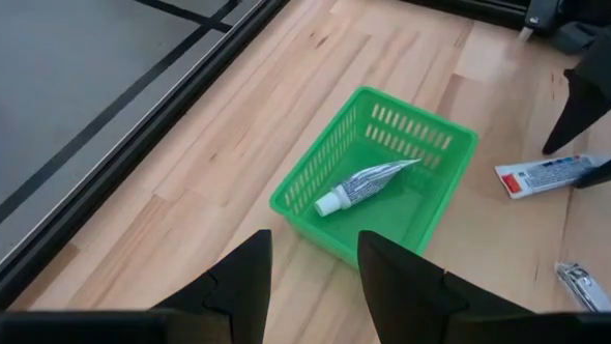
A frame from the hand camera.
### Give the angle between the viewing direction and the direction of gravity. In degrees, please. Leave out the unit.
34

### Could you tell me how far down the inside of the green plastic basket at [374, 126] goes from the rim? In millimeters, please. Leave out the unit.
55

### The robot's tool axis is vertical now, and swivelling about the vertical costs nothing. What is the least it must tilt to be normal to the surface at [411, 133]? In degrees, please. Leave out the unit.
77

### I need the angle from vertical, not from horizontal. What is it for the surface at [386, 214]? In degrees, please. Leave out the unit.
89

